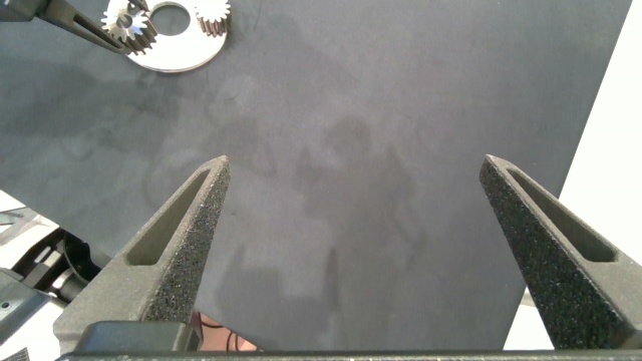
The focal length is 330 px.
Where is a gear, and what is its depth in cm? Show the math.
Pixel: (213, 16)
Endpoints: (197, 18), (229, 18)
Size in the image = 229 − 197 = 32 px
Real size ≈ 3.7 cm
Distance from the camera = focal length × real size / size in the image = 330 × 3.7 / 32 = 38.2 cm
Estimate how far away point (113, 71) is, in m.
0.380
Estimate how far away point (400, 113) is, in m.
0.436
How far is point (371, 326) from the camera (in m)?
0.374
